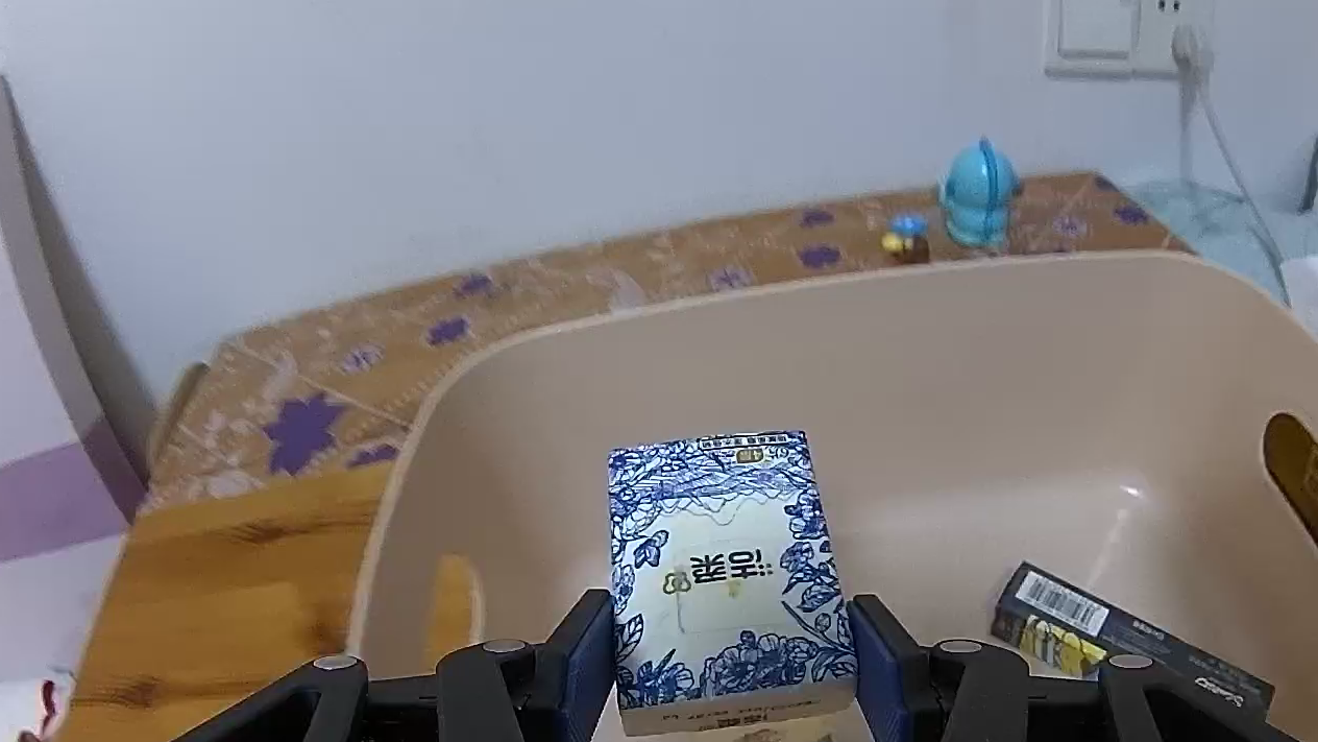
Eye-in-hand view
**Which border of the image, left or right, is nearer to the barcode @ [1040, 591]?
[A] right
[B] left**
A

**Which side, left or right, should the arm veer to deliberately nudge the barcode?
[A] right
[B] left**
A

